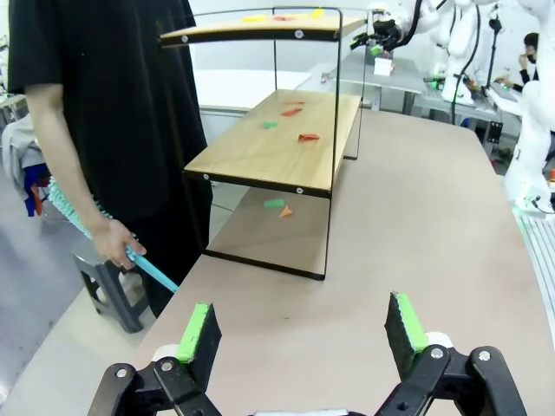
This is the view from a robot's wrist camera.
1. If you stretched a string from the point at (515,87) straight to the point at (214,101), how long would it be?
roughly 102.7 inches
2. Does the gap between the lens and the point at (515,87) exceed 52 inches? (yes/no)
yes
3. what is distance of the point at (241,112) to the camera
roughly 43.3 inches
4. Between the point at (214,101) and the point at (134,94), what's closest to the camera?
the point at (134,94)
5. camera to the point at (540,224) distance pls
roughly 30.0 inches
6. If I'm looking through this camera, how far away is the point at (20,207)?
roughly 79.4 inches
